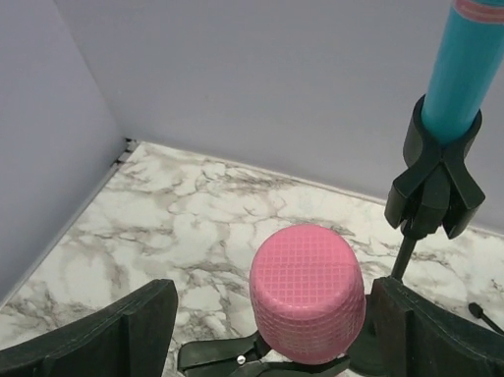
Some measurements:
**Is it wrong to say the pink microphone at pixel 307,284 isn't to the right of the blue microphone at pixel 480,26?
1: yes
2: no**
2

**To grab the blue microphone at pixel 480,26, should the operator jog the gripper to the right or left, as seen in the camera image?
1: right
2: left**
1

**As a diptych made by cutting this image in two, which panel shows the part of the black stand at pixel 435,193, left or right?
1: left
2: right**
2

